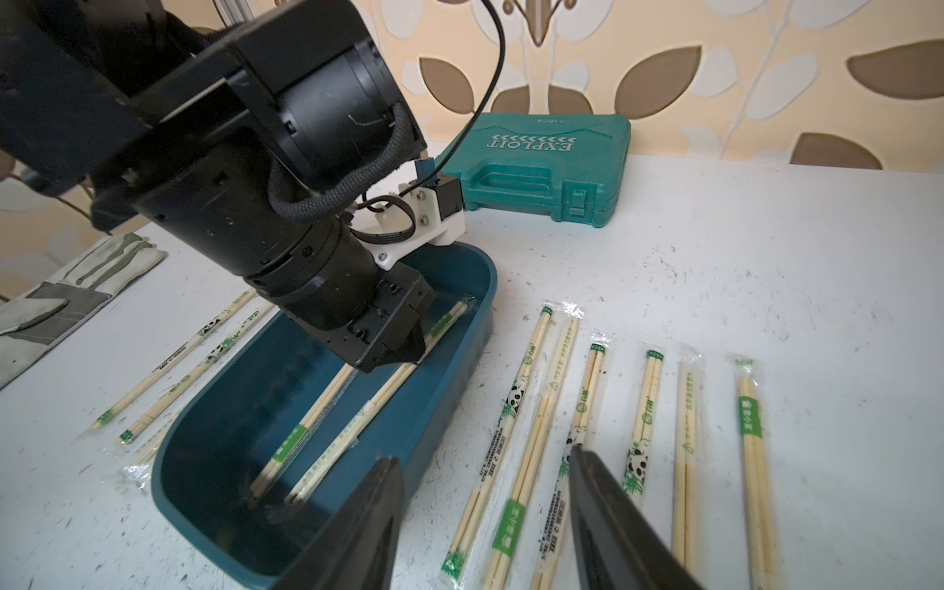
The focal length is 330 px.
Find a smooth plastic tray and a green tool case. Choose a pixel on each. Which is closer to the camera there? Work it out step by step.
Smooth plastic tray: at (227, 433), depth ≈ 25.4 cm
Green tool case: at (542, 164), depth ≈ 40.8 cm
Comparison: 25.4 < 40.8
Answer: smooth plastic tray
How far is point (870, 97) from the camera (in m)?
0.38
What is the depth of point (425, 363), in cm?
30.2
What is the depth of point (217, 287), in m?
0.42
